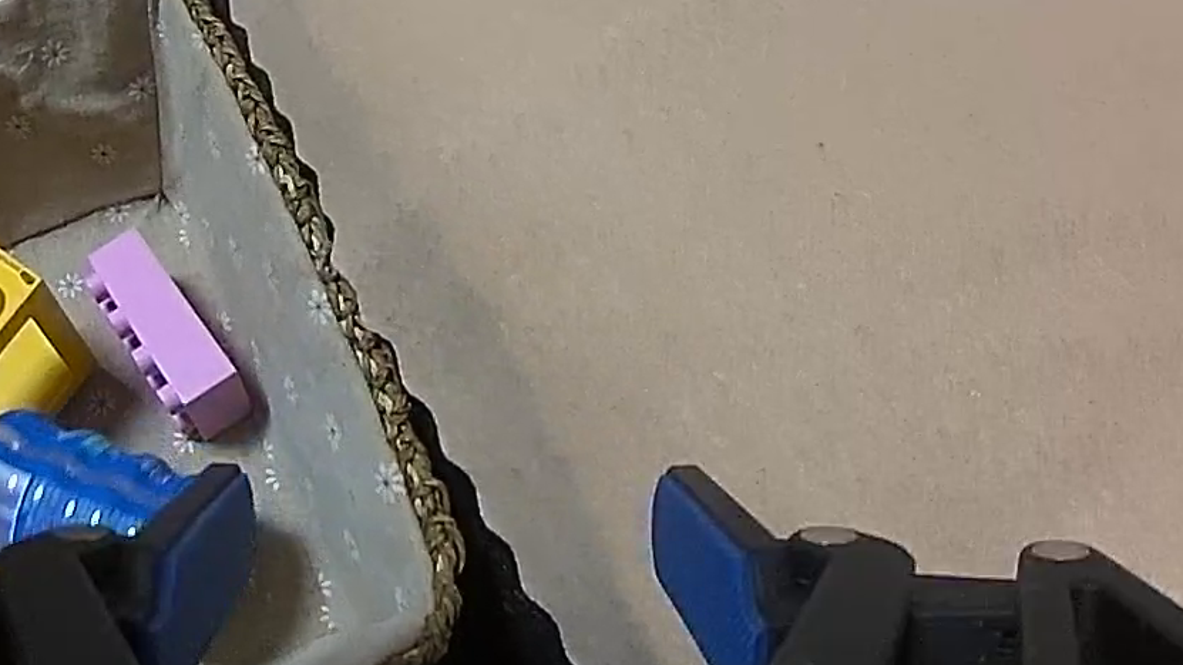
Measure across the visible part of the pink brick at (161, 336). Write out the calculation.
Real size: about 6.9 cm
Endpoints: (98, 249), (229, 428)
Size in the image = sqrt((229 - 98)^2 + (428 - 249)^2) = 222 px
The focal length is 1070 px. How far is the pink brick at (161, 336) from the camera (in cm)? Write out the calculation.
Distance from the camera = focal length * real size / size in the image = 1070 * 6.9 / 222 = 33.3 cm
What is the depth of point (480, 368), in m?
0.214
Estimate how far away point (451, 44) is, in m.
0.231
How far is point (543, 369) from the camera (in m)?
0.204
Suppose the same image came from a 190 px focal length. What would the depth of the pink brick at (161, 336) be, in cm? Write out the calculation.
Distance from the camera = focal length * real size / size in the image = 190 * 6.9 / 222 = 5.9 cm
